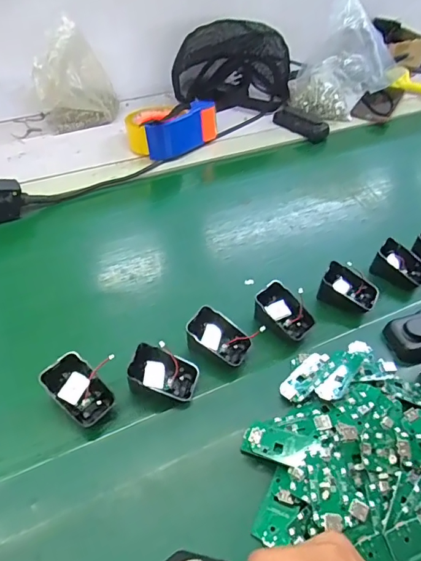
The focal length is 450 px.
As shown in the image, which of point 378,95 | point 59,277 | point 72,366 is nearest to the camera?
point 72,366

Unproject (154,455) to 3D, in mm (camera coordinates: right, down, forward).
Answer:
(-52, 163, 415)

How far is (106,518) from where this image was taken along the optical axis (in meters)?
0.38

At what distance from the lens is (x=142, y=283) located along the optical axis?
569 millimetres

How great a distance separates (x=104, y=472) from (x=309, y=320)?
0.27 m

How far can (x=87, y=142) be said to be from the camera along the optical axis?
2.645ft

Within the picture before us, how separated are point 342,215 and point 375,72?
310 mm

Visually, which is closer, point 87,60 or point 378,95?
point 87,60

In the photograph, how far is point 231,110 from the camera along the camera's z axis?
0.92 metres

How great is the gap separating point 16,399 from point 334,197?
54.8 centimetres

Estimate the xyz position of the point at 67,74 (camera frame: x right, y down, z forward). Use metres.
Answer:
(-0.247, -0.356, 0.769)

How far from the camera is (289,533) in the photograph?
0.36 m

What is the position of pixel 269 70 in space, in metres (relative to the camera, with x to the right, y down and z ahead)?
(0.126, -0.451, 0.954)

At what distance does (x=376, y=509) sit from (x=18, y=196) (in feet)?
1.89

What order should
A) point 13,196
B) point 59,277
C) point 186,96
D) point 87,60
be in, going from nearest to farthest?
point 13,196 → point 59,277 → point 87,60 → point 186,96

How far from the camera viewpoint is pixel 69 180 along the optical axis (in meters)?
0.72

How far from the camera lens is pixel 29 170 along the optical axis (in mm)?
735

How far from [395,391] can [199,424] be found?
20.2 centimetres

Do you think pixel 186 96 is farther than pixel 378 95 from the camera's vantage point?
No

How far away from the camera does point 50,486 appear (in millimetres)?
389

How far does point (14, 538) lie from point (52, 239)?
1.467ft

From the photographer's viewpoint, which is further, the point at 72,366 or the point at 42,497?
the point at 72,366

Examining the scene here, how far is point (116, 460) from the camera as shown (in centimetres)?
40.7
